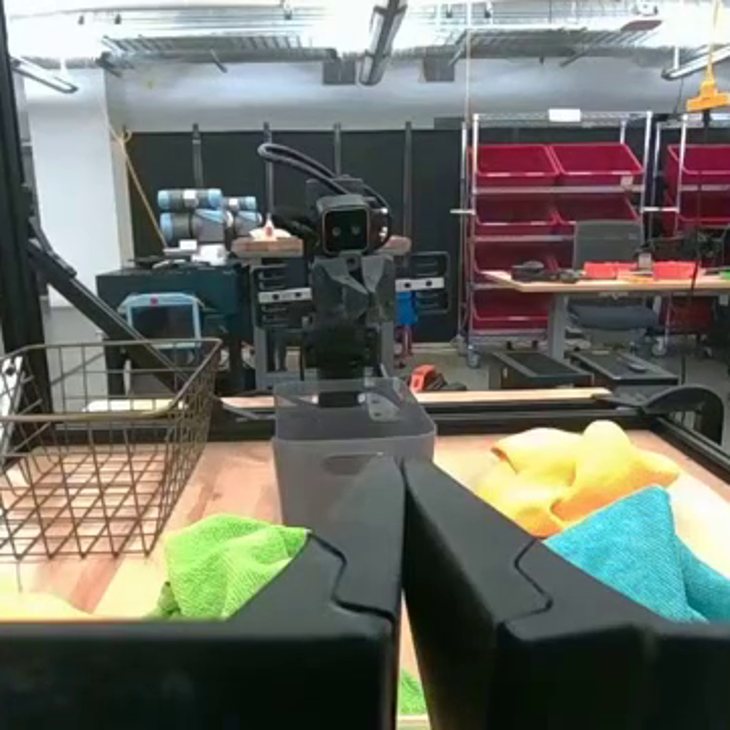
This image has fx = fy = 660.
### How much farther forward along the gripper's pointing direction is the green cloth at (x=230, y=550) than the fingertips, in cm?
The green cloth at (x=230, y=550): 18.5 cm.

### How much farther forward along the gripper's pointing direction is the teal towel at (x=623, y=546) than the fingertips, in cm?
The teal towel at (x=623, y=546): 22.6 cm.

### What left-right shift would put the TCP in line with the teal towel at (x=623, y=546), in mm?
It's 153 mm right.

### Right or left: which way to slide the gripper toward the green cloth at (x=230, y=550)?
Left, judging by the image.

